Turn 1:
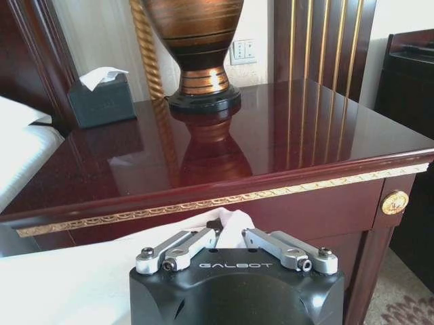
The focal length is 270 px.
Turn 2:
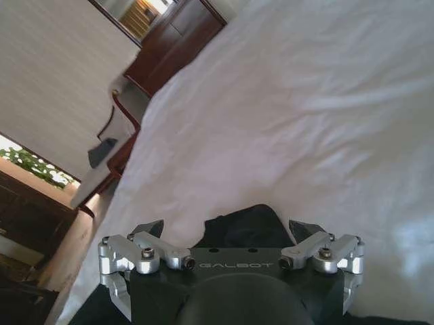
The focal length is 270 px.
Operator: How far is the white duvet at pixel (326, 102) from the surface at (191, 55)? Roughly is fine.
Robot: Around 2568 millimeters.
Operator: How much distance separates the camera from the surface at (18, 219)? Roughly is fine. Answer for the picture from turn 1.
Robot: Around 379 millimeters.
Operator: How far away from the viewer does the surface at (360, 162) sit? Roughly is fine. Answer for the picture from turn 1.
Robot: Around 392 millimeters.
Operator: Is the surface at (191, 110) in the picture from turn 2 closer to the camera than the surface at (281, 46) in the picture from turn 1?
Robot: Yes.
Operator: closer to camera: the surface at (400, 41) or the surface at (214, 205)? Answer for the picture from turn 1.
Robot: The surface at (214, 205).
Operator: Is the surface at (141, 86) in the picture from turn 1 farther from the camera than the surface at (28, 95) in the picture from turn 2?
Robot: No.
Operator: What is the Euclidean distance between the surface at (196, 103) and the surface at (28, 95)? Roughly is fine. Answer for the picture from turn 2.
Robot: Around 3530 millimeters.
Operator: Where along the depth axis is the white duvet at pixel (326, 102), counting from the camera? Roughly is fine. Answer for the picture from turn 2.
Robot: Around 350 millimeters.
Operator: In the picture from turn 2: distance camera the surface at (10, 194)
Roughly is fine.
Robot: Around 4024 millimeters.
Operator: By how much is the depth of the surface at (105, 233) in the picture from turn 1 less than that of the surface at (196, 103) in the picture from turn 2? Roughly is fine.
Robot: 359 millimeters.
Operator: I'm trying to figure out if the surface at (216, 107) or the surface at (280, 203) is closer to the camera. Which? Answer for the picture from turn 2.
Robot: The surface at (280, 203).
